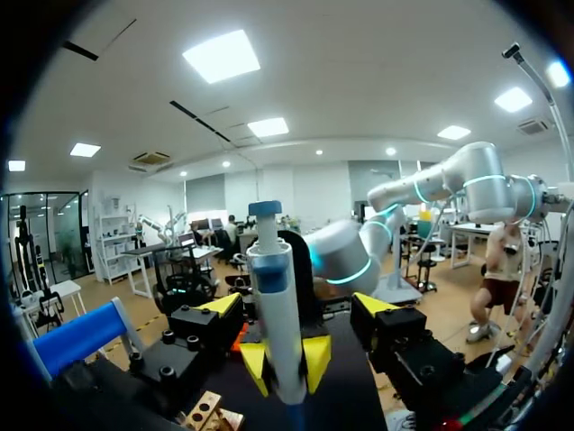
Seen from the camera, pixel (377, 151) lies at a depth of 4.20 metres.
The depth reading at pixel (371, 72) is 1.53 metres.
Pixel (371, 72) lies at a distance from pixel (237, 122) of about 2.07 metres.
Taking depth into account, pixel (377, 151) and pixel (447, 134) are 1.88 metres apart.
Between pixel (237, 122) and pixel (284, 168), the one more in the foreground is pixel (237, 122).
